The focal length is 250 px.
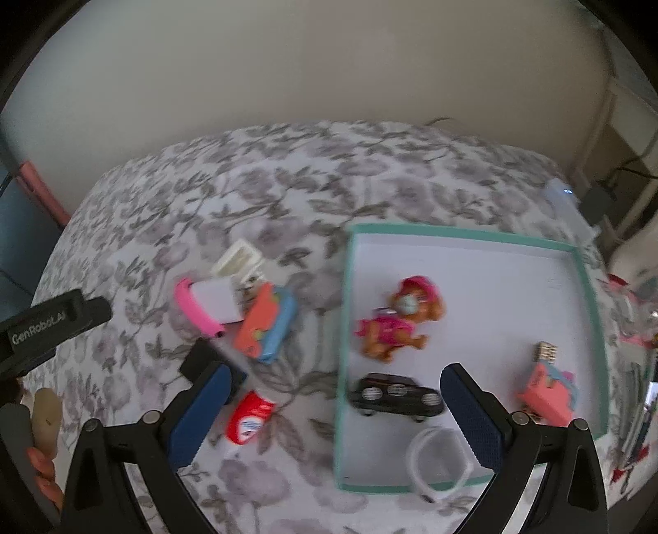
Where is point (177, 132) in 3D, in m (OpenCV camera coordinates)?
(-0.386, -0.389, 0.449)

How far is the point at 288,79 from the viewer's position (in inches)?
13.62

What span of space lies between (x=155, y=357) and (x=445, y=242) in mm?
341

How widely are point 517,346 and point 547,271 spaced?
0.114 meters

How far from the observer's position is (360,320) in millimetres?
223

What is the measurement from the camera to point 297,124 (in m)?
0.398

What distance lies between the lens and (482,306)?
0.216m

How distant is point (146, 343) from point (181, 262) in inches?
4.39

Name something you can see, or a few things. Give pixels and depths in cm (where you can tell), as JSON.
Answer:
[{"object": "orange toy", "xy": [549, 390]}, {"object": "floral bedspread", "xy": [267, 197], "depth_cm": 30.9}, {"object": "small ridged block", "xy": [546, 352], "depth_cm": 17.1}, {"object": "teal-rimmed white tray", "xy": [588, 296]}, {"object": "black toy car", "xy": [397, 395], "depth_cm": 16.5}, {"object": "pup figurine", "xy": [395, 325], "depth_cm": 19.2}]

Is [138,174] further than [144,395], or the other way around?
[138,174]

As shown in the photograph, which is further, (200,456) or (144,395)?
(144,395)

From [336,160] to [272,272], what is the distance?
194 millimetres

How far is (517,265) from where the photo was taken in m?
0.230

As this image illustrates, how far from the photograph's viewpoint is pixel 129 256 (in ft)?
0.975

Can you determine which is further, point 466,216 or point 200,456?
point 466,216

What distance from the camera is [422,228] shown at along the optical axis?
23.1 centimetres

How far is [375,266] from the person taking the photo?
0.246m

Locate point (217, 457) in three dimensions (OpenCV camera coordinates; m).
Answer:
(-0.107, 0.155, 0.178)
